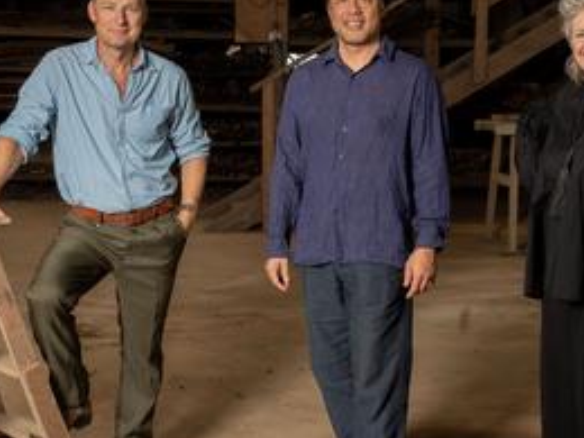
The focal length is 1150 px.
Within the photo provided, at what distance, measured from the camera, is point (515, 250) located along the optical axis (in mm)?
9016

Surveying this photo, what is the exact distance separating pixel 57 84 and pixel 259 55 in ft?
27.3

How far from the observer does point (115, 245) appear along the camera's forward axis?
3751 mm

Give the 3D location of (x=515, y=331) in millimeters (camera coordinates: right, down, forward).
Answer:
(1227, 613, 6413)

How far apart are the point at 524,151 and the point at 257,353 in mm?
2790

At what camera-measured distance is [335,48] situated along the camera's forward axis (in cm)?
364

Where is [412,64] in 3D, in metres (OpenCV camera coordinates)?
(0.37, -0.48, 3.54)

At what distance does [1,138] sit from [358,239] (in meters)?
1.21

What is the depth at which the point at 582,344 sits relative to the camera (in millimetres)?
3100

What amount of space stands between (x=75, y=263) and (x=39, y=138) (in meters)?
0.43

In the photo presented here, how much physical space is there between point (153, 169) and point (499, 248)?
5.91 meters

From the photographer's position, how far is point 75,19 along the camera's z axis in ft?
39.7

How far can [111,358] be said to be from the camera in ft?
18.7

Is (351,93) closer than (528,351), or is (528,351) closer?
(351,93)

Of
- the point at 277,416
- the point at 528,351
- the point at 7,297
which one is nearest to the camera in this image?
the point at 7,297

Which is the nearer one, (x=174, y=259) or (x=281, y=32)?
(x=174, y=259)

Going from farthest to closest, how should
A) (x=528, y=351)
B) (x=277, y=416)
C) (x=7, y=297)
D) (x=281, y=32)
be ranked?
(x=281, y=32) > (x=528, y=351) > (x=277, y=416) > (x=7, y=297)

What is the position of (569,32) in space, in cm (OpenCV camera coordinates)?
(75, -51, 312)

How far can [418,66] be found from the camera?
3.54 m

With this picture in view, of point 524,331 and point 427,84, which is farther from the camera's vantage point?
point 524,331

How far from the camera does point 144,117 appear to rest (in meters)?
3.78

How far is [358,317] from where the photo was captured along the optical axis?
3497 mm

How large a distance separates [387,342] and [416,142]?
2.01 ft
